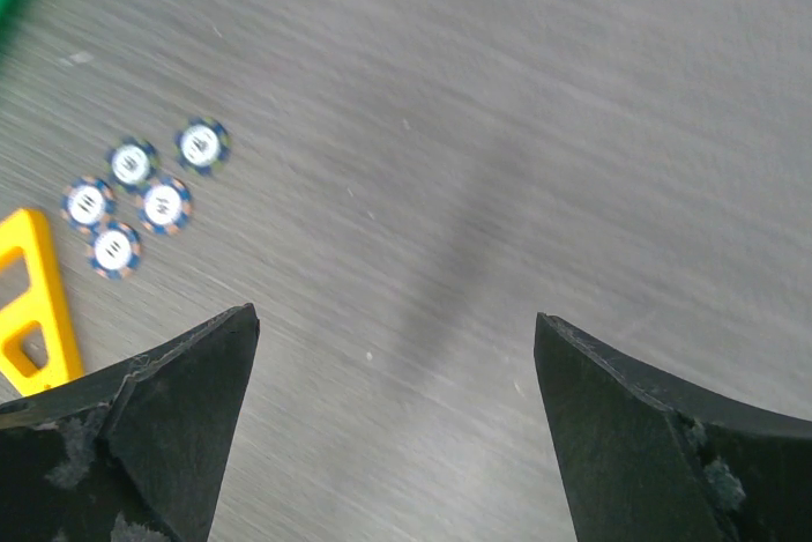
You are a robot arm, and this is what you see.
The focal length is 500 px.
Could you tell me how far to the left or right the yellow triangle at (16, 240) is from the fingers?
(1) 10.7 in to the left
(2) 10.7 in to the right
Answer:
1
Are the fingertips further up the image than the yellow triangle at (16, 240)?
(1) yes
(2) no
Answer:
2
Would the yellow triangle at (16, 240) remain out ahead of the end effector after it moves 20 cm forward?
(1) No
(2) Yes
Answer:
1
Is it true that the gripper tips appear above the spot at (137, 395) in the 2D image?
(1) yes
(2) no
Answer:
1
